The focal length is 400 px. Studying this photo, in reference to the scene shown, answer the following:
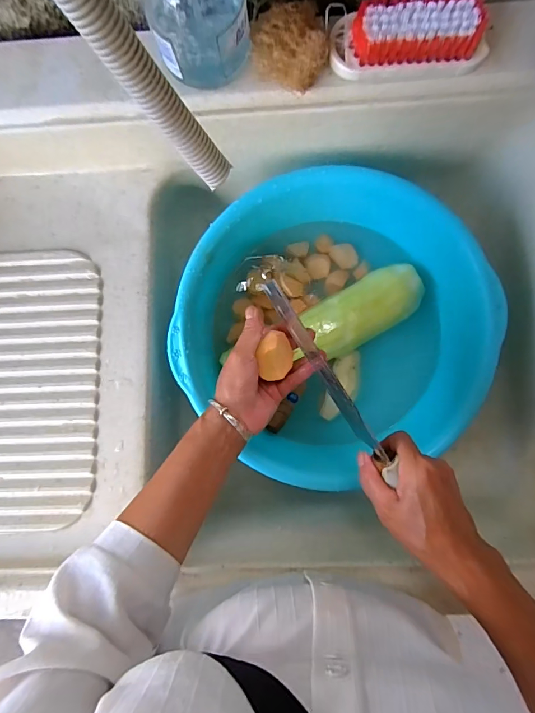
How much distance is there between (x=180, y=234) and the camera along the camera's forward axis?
541 mm

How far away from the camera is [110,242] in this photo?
47.6 centimetres

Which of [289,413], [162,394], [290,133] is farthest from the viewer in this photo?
[289,413]

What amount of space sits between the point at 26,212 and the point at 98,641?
1.501 feet

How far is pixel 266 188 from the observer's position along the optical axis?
1.488 feet

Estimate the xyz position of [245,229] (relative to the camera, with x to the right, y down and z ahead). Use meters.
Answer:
(-0.028, -0.161, 0.506)

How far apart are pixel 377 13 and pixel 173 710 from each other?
506 millimetres

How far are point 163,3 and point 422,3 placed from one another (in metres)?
0.219

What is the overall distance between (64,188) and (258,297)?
274 mm

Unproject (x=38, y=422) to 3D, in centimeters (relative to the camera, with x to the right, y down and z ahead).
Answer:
(-25.5, 7.4, 44.2)

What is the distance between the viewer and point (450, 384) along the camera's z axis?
19.53 inches

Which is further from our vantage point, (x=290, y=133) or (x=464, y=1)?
(x=290, y=133)

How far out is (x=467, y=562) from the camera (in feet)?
0.985

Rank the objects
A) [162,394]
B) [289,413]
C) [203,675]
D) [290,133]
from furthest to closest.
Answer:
1. [289,413]
2. [162,394]
3. [290,133]
4. [203,675]

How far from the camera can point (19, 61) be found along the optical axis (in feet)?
1.280

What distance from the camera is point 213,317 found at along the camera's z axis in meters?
0.528

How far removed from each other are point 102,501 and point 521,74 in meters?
0.589

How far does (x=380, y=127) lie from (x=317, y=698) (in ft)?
1.602

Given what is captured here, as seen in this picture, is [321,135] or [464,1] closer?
[464,1]

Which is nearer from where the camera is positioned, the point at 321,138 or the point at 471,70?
the point at 471,70

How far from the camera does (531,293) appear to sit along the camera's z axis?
49.4 cm

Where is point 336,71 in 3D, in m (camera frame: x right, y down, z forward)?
(0.065, -0.268, 0.377)

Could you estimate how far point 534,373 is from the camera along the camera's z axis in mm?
491
